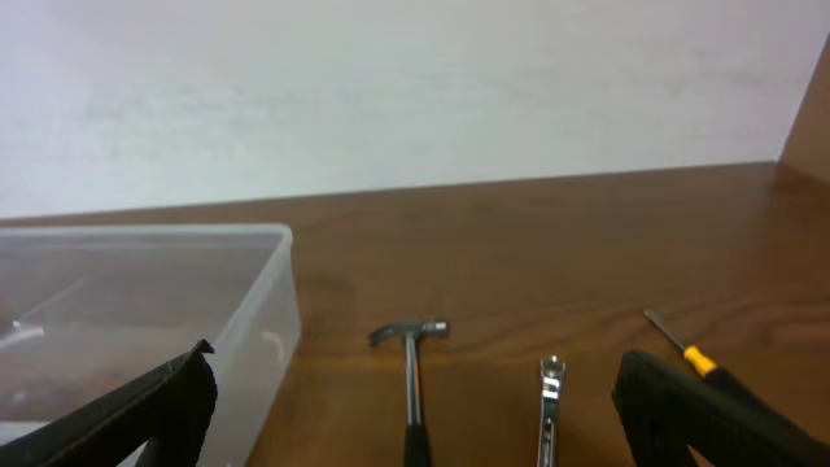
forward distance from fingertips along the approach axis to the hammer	22.5 centimetres
